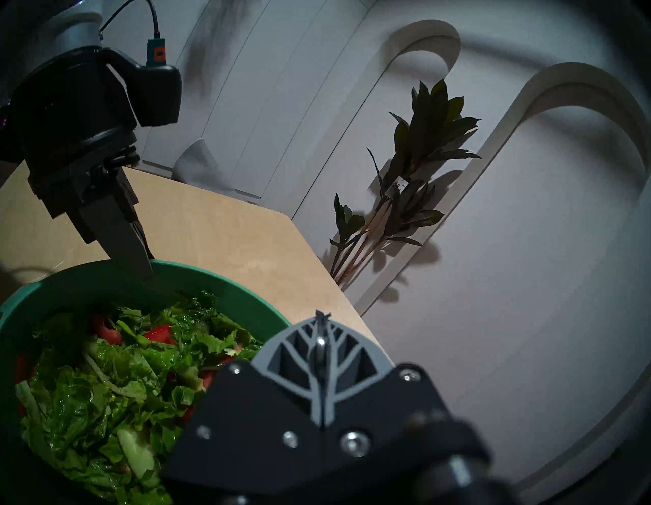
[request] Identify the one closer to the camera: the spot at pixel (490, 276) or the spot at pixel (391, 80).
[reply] I'd say the spot at pixel (490, 276).
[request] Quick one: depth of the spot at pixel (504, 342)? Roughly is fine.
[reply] The spot at pixel (504, 342) sits about 1.1 meters away.
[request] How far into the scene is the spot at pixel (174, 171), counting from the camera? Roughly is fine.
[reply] Its depth is about 2.1 meters.
